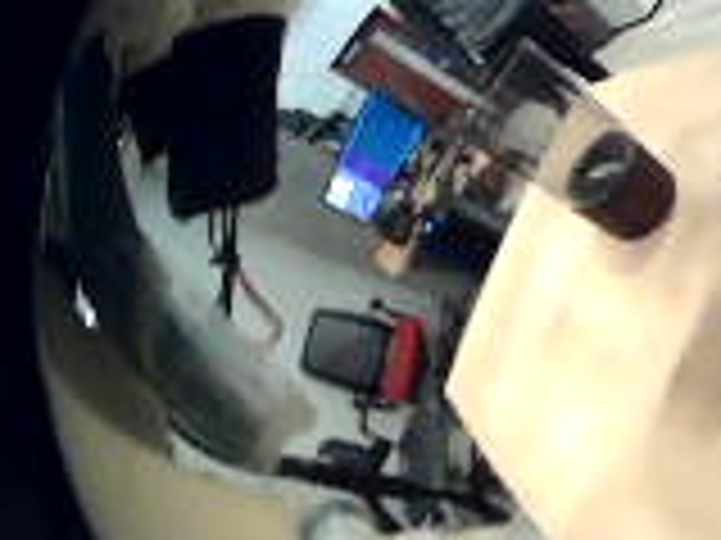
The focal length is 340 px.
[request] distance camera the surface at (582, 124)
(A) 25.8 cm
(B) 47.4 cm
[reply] (A)
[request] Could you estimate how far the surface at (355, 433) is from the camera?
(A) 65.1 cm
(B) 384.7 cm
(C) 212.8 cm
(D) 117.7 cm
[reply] (C)
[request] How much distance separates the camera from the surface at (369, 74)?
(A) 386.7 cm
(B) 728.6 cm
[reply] (A)
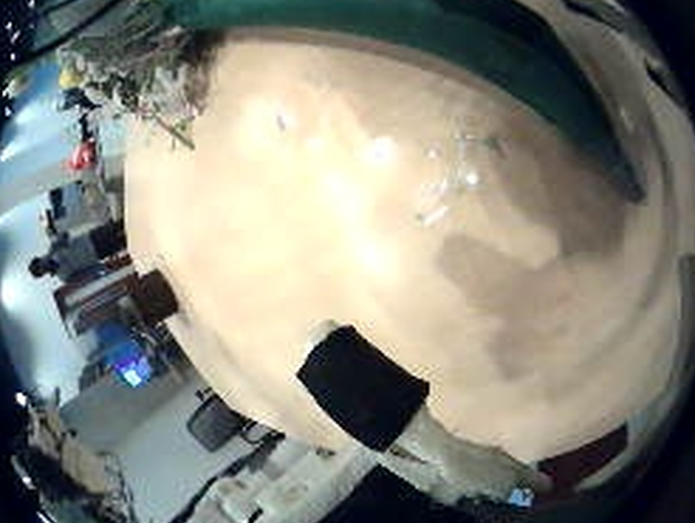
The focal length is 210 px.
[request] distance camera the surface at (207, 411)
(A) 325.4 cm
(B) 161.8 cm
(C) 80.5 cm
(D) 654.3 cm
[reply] (B)
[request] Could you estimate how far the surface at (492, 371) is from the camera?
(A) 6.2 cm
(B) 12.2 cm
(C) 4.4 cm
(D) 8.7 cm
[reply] (B)
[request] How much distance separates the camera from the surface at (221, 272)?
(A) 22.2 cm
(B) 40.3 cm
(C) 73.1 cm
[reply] (A)
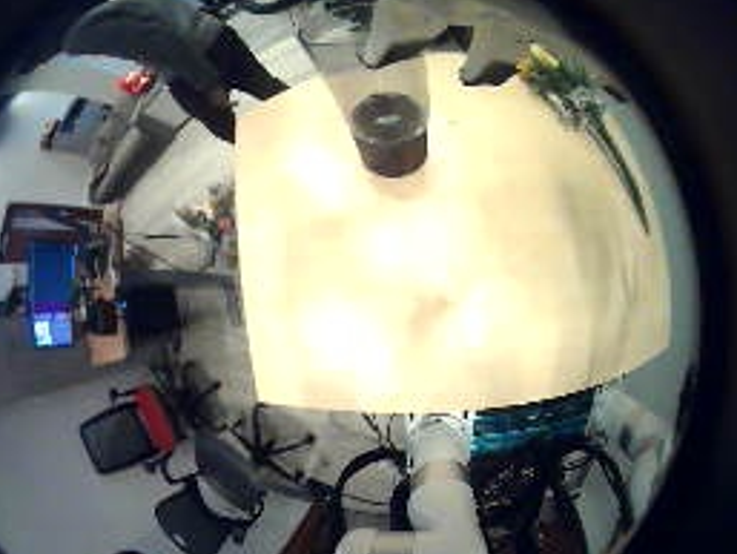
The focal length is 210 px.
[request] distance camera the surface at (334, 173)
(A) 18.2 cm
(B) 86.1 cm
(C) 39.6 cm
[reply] (C)
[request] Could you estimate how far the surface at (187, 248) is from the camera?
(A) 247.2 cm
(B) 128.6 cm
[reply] (B)
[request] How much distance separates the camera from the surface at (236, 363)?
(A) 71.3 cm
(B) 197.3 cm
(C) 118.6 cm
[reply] (C)
